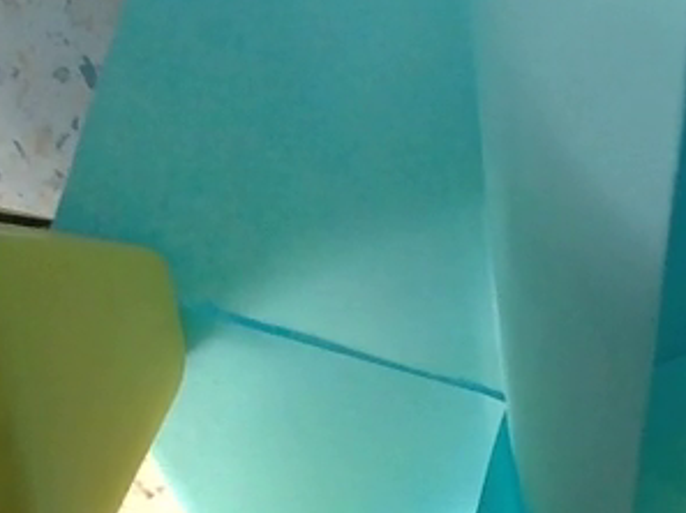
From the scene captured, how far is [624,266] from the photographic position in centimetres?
7.0

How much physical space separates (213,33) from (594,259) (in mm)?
53

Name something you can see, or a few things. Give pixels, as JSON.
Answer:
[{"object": "plane", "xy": [553, 151]}]

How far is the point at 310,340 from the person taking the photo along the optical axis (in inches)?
4.36

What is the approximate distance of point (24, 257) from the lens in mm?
72

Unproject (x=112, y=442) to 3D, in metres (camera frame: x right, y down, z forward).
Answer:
(-0.020, 0.016, 0.082)

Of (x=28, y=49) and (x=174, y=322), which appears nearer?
(x=174, y=322)

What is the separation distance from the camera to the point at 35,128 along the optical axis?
0.494 ft

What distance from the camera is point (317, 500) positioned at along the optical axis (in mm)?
116

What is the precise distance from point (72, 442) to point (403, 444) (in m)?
0.045

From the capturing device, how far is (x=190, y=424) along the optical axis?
0.120 m

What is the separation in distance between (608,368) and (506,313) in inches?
0.86

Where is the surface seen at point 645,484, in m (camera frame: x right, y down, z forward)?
(0.034, 0.026, 0.099)

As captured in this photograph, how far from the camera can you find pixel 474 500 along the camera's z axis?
107 mm

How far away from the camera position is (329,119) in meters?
0.103

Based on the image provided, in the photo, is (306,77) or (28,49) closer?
(306,77)

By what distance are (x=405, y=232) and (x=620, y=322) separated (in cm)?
3.6
